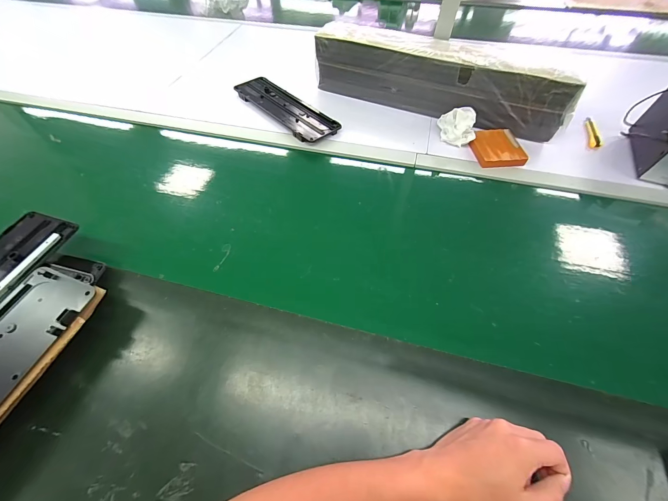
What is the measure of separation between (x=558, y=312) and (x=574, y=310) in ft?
0.075

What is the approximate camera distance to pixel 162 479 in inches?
13.03

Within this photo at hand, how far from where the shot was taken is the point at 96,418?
14.37 inches

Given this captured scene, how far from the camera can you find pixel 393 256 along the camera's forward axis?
51.4cm

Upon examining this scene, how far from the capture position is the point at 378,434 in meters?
0.347

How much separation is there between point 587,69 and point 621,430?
0.971m

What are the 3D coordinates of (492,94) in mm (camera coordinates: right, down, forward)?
(365, -358, 650)

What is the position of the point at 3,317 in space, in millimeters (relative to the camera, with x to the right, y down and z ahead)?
(-442, 89, 378)

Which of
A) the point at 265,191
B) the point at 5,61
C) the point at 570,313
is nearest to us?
the point at 570,313

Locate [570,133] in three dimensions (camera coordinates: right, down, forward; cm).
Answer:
(58.5, -28.8, 69.7)

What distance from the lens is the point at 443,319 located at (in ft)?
1.437

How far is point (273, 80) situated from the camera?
2.709ft

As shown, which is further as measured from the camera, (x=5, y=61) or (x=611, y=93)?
(x=5, y=61)

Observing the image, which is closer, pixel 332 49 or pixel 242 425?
pixel 242 425

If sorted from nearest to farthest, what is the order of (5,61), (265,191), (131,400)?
(131,400)
(265,191)
(5,61)

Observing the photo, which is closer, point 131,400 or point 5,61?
point 131,400

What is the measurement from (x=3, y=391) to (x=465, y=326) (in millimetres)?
601

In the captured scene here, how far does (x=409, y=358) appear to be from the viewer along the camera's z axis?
395mm

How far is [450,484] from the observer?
275 millimetres

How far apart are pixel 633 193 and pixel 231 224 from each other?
2.768 ft

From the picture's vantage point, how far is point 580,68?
2.728ft

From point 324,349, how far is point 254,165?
451 millimetres

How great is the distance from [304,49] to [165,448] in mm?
1145
